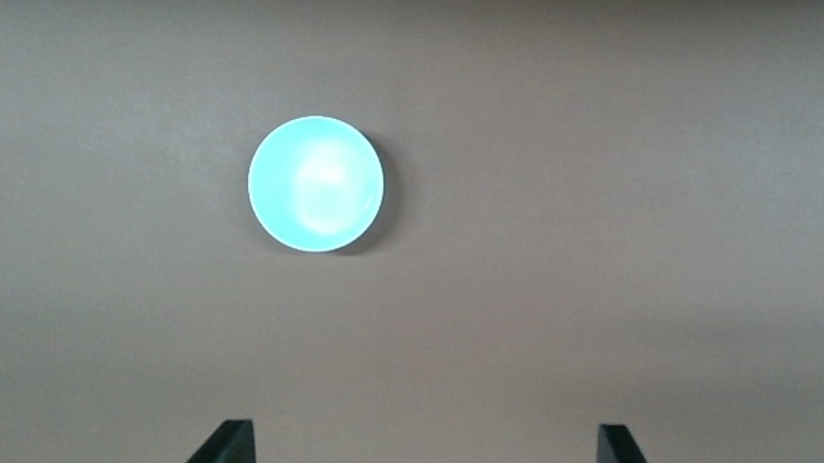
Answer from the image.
1. What's the minimum gripper opening that fits around the blue bowl? Roughly is fine.
The width of the blue bowl is 5 inches.
2. Give me the range from the camera to the blue bowl. Roughly is fine.
The image puts the blue bowl at a depth of 22 inches.
